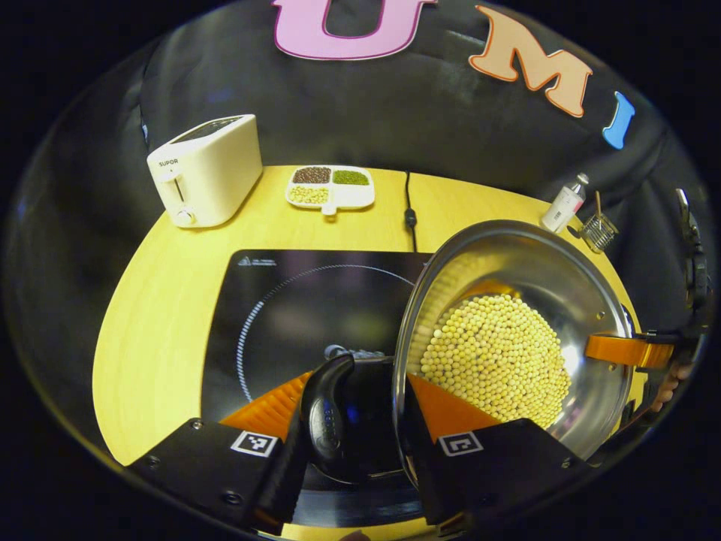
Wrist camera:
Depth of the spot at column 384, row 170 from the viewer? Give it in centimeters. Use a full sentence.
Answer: Along the camera's viewing axis, the spot at column 384, row 170 is 49.4 centimeters out.
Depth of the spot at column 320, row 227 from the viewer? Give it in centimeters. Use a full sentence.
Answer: The distance from the camera to the spot at column 320, row 227 is 35.0 centimeters.
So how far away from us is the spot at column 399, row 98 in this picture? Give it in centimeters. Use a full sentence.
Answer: The spot at column 399, row 98 sits 33.9 centimeters from the camera.
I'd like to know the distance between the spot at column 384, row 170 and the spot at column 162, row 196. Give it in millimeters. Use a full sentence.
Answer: distance from the spot at column 384, row 170 to the spot at column 162, row 196 is roughly 445 millimeters
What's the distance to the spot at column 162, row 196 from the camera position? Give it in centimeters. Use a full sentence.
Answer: Looking through the camera, the spot at column 162, row 196 is about 25.0 centimeters away.
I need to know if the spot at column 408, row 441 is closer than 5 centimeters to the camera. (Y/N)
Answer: N
